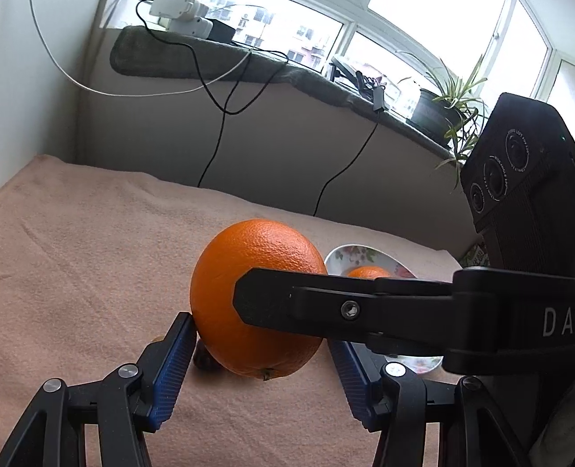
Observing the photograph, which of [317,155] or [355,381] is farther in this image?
[317,155]

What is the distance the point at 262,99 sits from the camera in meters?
0.416

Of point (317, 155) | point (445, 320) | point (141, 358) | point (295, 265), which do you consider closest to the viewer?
point (445, 320)

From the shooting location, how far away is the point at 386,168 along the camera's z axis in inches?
21.89

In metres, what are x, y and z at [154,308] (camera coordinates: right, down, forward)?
(-0.106, 0.060, 0.195)

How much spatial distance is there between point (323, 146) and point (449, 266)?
36.4cm

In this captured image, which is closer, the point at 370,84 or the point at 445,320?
the point at 445,320

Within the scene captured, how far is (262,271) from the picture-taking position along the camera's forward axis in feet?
0.281

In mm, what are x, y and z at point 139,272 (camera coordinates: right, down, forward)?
(-129, 33, 213)

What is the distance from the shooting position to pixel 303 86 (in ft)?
1.374

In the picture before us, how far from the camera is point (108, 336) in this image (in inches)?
6.16

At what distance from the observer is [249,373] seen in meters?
0.095

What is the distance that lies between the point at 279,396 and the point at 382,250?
31.2 centimetres

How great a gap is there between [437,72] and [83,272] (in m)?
1.659

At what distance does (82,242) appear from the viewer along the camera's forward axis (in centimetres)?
20.4

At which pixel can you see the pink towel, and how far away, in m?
[58,261], 0.177 m

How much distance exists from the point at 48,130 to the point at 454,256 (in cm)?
113.7

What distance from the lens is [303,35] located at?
100.2 centimetres

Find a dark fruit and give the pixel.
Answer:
[204, 359]

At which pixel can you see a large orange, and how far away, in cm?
[217, 291], 9.6 cm
